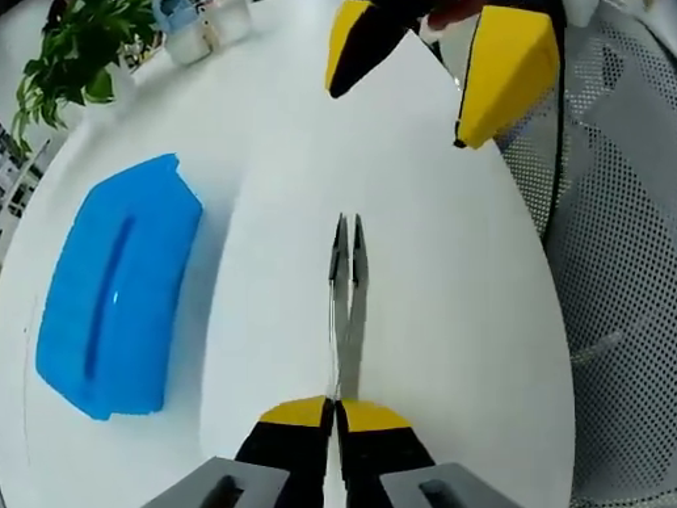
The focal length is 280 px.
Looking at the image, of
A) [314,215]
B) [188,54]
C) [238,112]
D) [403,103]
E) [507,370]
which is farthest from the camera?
[188,54]

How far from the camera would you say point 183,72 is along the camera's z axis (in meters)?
0.41

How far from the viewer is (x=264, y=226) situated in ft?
0.57

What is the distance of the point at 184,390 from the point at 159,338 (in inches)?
1.37

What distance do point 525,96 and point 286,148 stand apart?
18.6 centimetres

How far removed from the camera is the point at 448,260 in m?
0.14

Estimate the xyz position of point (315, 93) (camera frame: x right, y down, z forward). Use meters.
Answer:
(-0.023, -0.162, 0.246)

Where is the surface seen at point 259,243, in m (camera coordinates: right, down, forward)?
(-0.050, -0.007, 0.170)

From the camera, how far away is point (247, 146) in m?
0.22

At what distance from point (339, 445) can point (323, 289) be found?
81 mm

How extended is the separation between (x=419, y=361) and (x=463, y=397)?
2.9 centimetres

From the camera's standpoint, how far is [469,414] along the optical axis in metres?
0.10

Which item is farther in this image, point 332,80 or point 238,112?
point 238,112

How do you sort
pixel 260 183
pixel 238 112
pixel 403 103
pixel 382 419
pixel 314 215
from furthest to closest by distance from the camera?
pixel 238 112 → pixel 403 103 → pixel 260 183 → pixel 314 215 → pixel 382 419

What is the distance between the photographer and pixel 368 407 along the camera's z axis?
0.302ft

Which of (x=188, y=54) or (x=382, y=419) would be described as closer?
(x=382, y=419)

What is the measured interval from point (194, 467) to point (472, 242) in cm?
21.0

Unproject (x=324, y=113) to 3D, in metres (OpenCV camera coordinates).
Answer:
(-0.012, -0.125, 0.225)

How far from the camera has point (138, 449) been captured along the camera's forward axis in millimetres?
114

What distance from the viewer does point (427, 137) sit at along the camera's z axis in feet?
0.63

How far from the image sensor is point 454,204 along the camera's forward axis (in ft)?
0.52

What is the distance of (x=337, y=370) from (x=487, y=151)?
0.18m

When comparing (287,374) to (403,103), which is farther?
(403,103)
